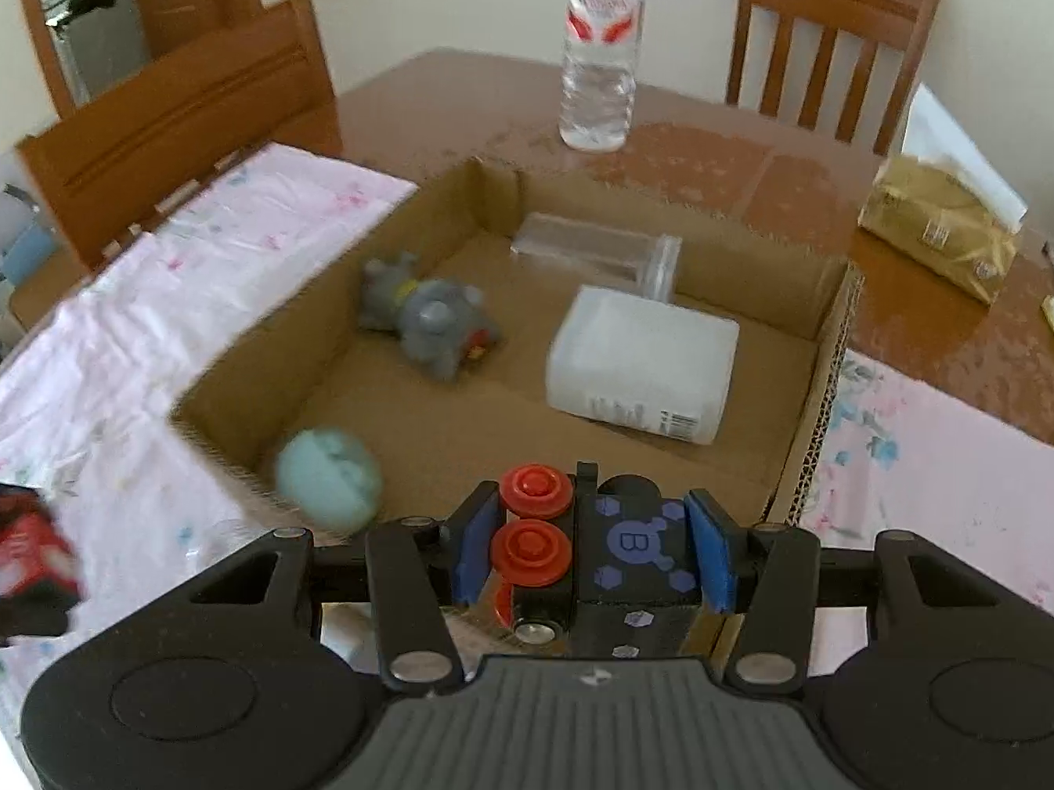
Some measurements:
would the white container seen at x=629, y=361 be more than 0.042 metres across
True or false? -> True.
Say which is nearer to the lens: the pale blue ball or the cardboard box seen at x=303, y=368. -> pale blue ball
